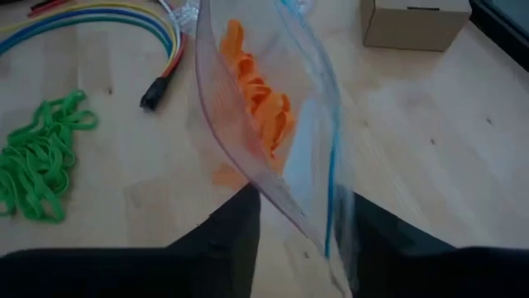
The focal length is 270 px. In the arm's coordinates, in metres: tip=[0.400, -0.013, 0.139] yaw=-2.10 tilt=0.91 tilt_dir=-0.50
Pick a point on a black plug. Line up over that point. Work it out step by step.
Black plug: at (153, 95)
Spot straight below the gripper: (286, 257)
Gap right in the image ~ -0.145 m
Gap up in the image ~ 0.168 m
Image right, in the arm's axes = (cos(yaw), sin(yaw)) = (cos(-2.10), sin(-2.10)) = (-0.505, -0.863)
Image up, in the arm's axes = (-sin(yaw), cos(yaw)) = (0.863, -0.505)
Move = gap right * image right + gap up * image up = -0.145 * (-0.505, -0.863) + 0.168 * (0.863, -0.505) = (0.218, 0.040) m
Goal = tip + move = (0.400, -0.013) + (0.218, 0.040) = (0.618, 0.027) m
Distance to move = sqrt(0.218**2 + 0.040**2) = 0.222 m
Lined up to begin with (within 0.02 m)? 0.222 >= 0.02, so no
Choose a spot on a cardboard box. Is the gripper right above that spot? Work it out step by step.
Cardboard box: at (405, 24)
Spot straight below the gripper: (286, 257)
Gap right in the image ~ 0.146 m
Gap up in the image ~ 0.245 m
Image right, in the arm's axes = (cos(yaw), sin(yaw)) = (cos(-2.10), sin(-2.10)) = (-0.505, -0.863)
Image up, in the arm's axes = (-sin(yaw), cos(yaw)) = (0.863, -0.505)
Move = gap right * image right + gap up * image up = 0.146 * (-0.505, -0.863) + 0.245 * (0.863, -0.505) = (0.138, -0.250) m
Goal = tip + move = (0.400, -0.013) + (0.138, -0.250) = (0.538, -0.263) m
Distance to move = sqrt(0.138**2 + (-0.250)**2) = 0.286 m
Lined up (within 0.02 m)? 0.286 >= 0.02, so no
